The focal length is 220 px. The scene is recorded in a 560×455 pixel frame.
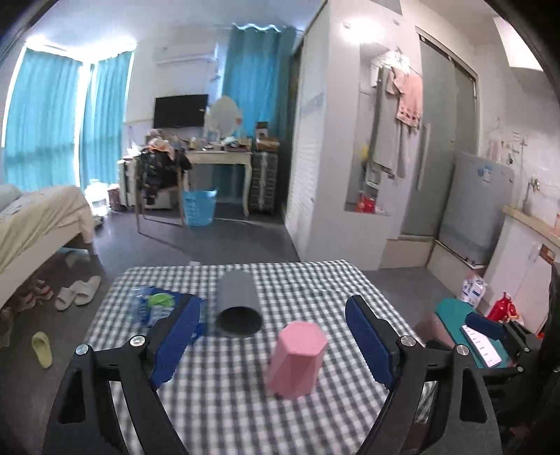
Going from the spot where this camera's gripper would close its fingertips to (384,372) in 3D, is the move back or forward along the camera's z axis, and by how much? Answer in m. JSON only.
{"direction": "back", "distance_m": 0.067}

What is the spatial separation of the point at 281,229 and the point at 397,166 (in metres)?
1.27

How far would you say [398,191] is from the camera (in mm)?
1296

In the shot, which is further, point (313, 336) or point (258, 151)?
point (258, 151)

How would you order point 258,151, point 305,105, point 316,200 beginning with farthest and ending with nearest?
point 258,151 > point 305,105 > point 316,200

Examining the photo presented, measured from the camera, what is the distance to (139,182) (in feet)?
5.00

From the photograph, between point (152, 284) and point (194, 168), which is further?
point (194, 168)

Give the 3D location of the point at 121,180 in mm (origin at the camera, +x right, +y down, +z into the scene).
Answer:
(-1858, -735, 2112)

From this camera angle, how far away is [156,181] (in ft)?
4.89

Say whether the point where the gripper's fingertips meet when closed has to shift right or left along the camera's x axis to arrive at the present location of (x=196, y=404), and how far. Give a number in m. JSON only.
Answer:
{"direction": "left", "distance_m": 0.091}

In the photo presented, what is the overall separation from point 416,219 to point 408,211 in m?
0.13

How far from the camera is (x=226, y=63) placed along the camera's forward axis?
2.00m

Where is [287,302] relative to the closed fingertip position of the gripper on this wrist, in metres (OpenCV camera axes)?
(0.030, 0.084, 0.267)

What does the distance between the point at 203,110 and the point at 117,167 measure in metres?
1.57

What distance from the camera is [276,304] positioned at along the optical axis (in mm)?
388

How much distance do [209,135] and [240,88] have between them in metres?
0.72

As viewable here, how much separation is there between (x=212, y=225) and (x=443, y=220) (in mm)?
2135

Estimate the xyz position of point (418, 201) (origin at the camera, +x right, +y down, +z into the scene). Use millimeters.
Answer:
(1114, -288, 1347)

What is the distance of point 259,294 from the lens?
1.355 feet

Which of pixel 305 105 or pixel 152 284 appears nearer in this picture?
pixel 152 284

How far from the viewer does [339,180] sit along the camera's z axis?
119.0 cm

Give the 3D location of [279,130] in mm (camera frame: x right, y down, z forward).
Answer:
(91, -1324, 2386)

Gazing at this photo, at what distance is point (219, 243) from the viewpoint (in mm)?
1744

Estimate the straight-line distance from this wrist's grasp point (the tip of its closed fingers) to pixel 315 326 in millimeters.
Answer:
123

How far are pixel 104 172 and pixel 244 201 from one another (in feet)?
7.66

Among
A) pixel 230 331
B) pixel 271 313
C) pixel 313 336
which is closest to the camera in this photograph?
pixel 313 336

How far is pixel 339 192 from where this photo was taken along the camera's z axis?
1224mm
